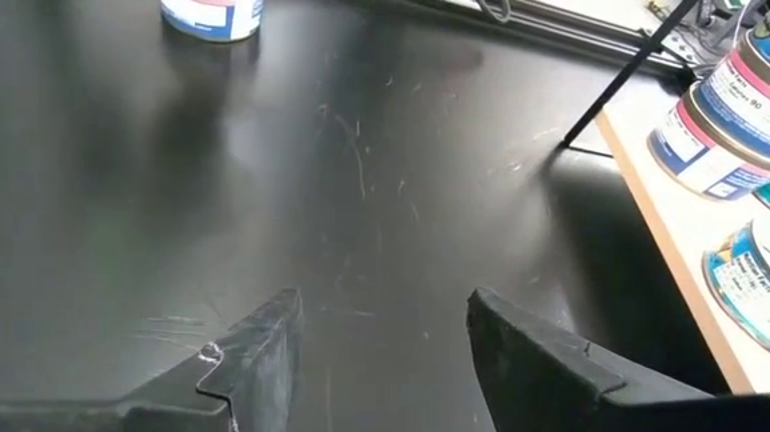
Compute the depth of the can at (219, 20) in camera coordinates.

33 centimetres, roughly.

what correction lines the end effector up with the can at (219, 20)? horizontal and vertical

I'd say 11 centimetres left and 9 centimetres up.

